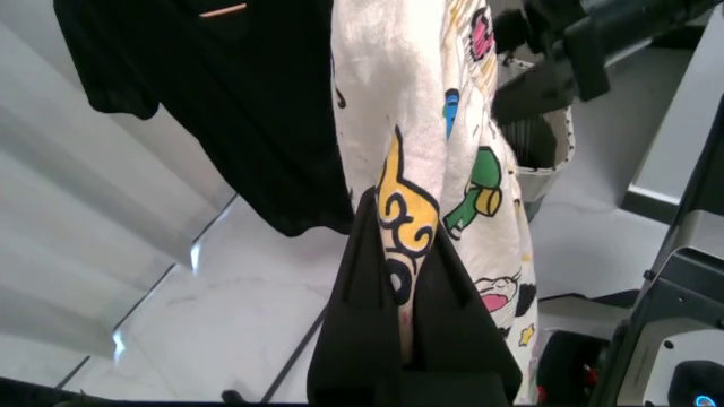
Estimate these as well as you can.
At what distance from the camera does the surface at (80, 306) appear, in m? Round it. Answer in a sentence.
From where the picture was taken, the surface at (80, 306) is about 1.28 meters away.
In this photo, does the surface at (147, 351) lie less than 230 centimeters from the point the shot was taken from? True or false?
true
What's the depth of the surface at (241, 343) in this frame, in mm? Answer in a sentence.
The distance from the camera to the surface at (241, 343) is 1226 millimeters.
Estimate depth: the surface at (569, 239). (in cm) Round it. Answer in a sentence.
From the viewpoint of this photo, the surface at (569, 239) is 108 centimeters away.
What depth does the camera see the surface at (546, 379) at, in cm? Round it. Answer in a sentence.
The z-distance from the camera to the surface at (546, 379) is 70 centimeters.
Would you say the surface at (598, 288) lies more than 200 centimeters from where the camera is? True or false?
false
